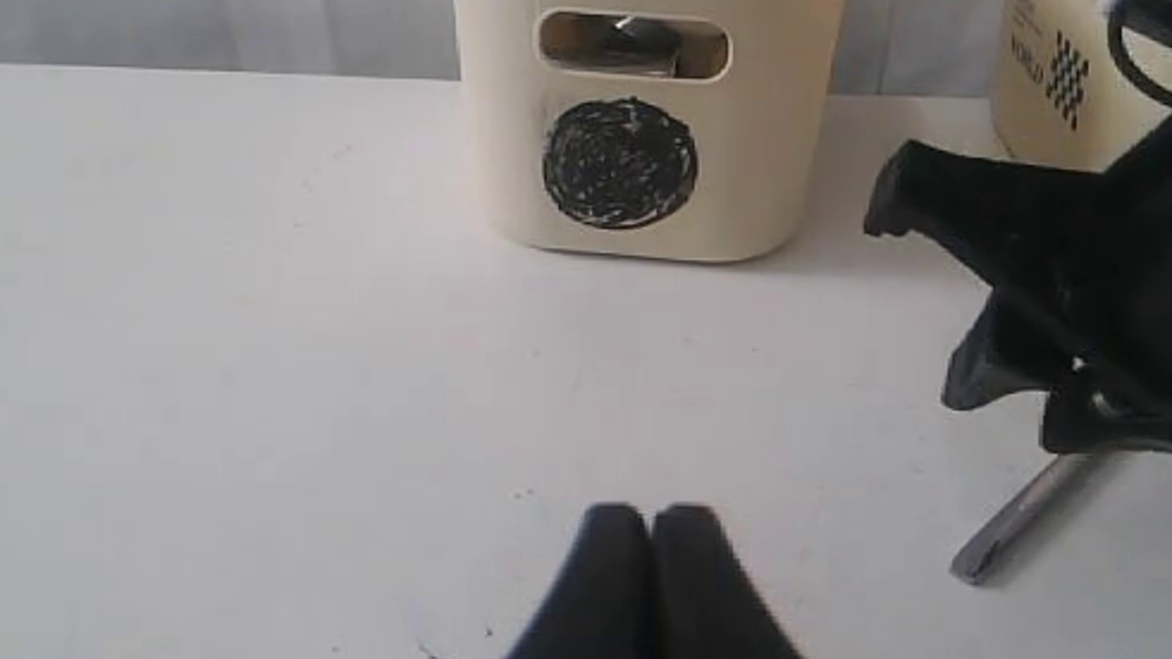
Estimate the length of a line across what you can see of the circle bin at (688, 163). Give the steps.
Real size: about 17.6 cm
Edges: (456, 32), (830, 56)
Size in the image = sqrt((830 - 456)^2 + (56 - 32)^2) = 375 px
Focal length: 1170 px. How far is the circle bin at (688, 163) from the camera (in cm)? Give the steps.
Depth = focal length * real size / size in the image = 1170 * 17.6 / 375 = 54.9 cm
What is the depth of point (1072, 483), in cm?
44.0
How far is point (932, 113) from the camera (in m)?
0.759
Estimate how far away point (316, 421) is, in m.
0.468
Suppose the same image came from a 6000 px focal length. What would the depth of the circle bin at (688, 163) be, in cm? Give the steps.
Depth = focal length * real size / size in the image = 6000 * 17.6 / 375 = 281.6 cm
